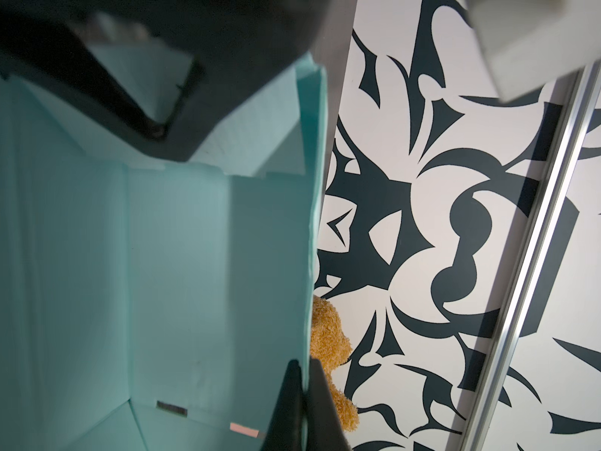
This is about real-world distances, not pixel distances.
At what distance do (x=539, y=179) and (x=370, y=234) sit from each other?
1.052ft

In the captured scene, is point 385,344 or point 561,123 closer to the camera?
point 561,123

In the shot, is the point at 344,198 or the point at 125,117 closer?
the point at 125,117

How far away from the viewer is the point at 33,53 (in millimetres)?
56

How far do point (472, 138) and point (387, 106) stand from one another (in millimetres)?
175

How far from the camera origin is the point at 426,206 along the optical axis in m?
0.531

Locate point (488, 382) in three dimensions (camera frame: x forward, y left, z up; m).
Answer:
(0.504, -0.384, -0.299)

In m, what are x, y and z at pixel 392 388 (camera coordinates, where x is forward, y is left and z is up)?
(0.604, -0.224, -0.371)

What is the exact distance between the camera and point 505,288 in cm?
50.1

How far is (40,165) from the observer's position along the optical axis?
10.2 cm

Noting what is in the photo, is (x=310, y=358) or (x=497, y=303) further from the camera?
(x=497, y=303)

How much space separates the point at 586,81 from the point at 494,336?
0.439 m

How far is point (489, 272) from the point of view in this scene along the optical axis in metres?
0.508

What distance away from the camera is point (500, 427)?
533 millimetres

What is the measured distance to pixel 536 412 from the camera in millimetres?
509

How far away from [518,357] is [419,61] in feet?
1.952

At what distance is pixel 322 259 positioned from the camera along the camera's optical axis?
2.015 feet
